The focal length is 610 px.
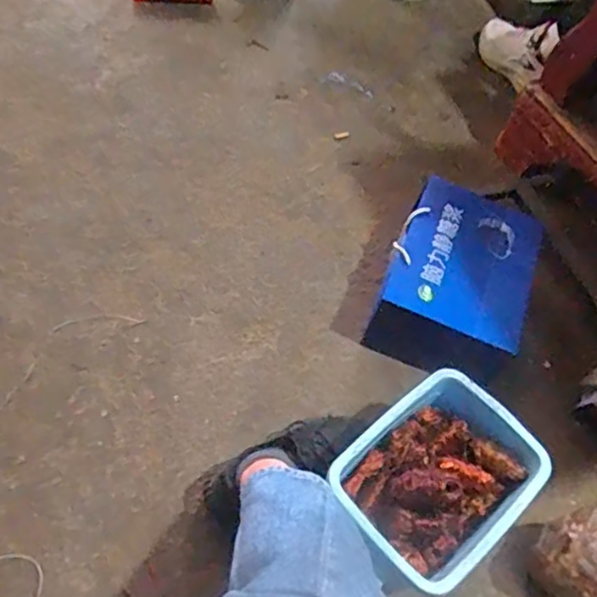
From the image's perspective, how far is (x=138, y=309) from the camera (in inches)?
40.41

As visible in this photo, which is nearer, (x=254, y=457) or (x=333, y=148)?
(x=254, y=457)

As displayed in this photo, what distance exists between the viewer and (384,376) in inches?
40.24

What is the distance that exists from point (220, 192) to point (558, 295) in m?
0.659

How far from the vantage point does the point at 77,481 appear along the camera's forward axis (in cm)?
85.4

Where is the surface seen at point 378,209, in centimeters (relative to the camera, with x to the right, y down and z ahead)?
(16.4, -18.3, 125.5)

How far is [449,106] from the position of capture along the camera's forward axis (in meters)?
1.467

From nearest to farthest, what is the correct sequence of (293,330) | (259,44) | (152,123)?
(293,330)
(152,123)
(259,44)

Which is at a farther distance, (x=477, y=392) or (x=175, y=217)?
(x=175, y=217)

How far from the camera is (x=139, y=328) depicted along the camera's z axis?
100.3 cm

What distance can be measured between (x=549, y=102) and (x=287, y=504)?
1029mm

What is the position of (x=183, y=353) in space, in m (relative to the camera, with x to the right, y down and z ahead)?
(-0.190, 0.090, 0.991)

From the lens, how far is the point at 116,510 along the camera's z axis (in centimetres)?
84.2

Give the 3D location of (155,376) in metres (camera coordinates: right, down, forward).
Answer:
(-0.229, 0.124, 0.959)

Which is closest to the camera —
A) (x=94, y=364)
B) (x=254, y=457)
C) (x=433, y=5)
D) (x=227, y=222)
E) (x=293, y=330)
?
(x=254, y=457)

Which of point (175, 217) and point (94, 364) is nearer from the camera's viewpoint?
point (94, 364)

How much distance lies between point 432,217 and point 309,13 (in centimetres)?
88.6

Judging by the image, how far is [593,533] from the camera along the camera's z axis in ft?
2.553

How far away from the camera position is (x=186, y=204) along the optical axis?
118.8 cm

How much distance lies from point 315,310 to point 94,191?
1.580 feet

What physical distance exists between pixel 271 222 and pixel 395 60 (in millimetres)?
627

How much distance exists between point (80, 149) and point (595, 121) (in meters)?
1.037

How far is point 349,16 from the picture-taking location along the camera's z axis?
1648 mm
